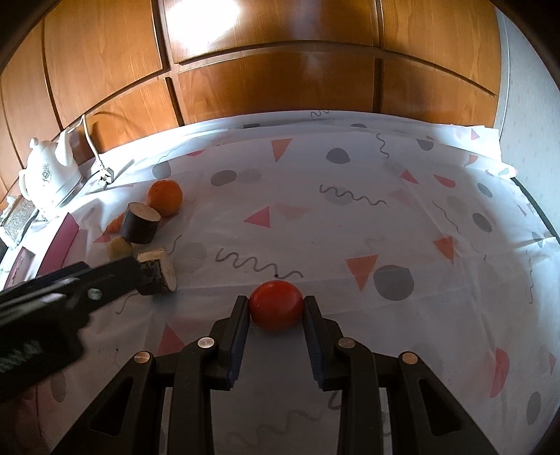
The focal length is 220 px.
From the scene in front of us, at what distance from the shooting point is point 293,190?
0.685ft

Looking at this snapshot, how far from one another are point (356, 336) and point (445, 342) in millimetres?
63

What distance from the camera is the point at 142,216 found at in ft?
0.520

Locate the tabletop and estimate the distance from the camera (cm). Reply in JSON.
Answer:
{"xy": [403, 217], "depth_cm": 17.0}

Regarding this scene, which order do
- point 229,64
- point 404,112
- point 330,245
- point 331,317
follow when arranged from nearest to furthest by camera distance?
1. point 331,317
2. point 330,245
3. point 229,64
4. point 404,112

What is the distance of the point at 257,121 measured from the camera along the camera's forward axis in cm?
34.2

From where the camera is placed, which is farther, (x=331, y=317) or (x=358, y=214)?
(x=358, y=214)

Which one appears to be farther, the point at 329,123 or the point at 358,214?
the point at 329,123

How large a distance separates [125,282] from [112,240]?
103mm

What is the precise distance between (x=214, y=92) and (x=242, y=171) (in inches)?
8.69

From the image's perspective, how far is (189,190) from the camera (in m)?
0.228

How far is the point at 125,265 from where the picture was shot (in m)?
0.091

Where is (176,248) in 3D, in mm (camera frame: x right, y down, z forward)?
(-83, 4, 170)

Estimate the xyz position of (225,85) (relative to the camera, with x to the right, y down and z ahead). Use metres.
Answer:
(-0.090, -0.286, 0.306)

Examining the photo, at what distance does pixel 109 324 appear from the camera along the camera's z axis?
0.120 meters

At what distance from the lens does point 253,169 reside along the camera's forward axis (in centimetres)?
24.0

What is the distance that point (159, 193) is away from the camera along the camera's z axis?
0.184 metres

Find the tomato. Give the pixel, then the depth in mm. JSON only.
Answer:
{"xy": [277, 305], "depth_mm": 108}

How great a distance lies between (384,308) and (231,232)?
130 mm
